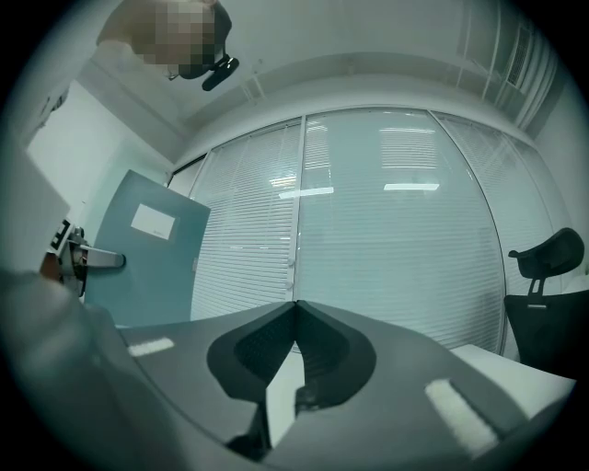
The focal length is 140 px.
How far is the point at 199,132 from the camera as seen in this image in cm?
178.7

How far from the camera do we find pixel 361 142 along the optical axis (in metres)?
0.701

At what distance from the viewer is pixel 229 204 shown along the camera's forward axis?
0.870 m

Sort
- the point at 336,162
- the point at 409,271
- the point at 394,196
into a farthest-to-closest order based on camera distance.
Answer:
the point at 336,162 > the point at 394,196 > the point at 409,271

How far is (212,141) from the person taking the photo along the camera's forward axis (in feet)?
4.522

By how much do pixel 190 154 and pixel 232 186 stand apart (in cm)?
136.3

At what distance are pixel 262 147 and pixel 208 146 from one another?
937 millimetres

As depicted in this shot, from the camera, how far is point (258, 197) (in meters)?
0.805

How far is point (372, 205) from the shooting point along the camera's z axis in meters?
0.568

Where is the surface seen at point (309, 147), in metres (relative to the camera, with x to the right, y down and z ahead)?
(0.092, -0.551, 0.805)

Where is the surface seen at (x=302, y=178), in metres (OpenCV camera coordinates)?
(0.039, -0.308, 0.737)

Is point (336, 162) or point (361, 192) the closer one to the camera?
point (361, 192)

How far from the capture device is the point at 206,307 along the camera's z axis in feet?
2.165

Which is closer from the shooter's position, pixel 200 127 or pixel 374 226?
pixel 374 226

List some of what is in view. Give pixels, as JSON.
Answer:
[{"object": "folder", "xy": [147, 248]}]

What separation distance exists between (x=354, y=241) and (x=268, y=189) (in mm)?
566

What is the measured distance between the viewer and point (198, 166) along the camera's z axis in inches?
54.08

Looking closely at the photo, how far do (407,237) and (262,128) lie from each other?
1376 mm
